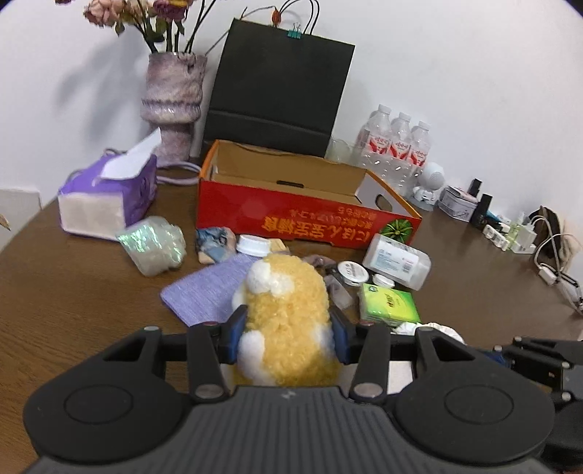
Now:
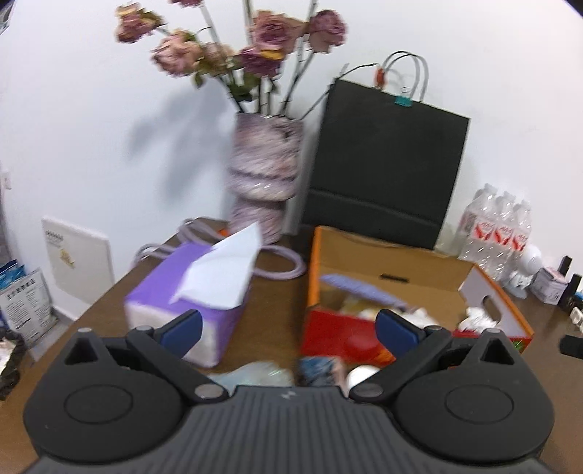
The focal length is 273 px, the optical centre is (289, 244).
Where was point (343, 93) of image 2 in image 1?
[241, 30]
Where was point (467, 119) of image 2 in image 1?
[353, 46]
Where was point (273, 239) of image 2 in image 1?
[181, 159]
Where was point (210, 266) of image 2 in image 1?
[121, 159]
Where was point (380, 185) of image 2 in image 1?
[271, 102]
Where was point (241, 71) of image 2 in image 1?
[154, 19]
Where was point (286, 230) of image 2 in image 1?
[193, 154]
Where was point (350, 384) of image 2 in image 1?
[236, 243]
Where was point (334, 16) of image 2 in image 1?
out of view
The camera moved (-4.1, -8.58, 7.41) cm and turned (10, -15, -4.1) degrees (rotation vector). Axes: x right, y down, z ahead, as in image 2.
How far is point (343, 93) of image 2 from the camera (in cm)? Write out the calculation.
Same point in image 1: (241, 30)
Lens distortion: too large to triangulate
Depth ~ 39.4 cm
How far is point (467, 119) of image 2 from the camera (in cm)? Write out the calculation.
Same point in image 1: (353, 46)
Lens distortion: too large to triangulate
Depth ~ 35.1 cm
